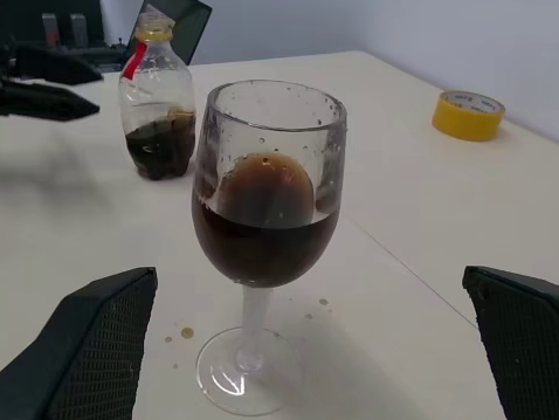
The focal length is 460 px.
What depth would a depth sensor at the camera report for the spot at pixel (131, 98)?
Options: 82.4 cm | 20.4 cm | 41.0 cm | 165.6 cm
41.0 cm
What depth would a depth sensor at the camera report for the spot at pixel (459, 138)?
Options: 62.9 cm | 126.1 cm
62.9 cm
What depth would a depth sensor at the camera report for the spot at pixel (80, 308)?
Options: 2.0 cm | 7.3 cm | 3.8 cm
7.3 cm
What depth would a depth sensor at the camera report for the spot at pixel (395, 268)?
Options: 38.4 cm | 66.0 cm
38.4 cm
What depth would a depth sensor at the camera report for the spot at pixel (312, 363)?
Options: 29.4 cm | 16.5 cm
29.4 cm
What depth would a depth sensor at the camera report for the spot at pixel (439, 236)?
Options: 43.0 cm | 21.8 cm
43.0 cm
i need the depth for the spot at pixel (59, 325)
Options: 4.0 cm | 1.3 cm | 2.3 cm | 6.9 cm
6.9 cm
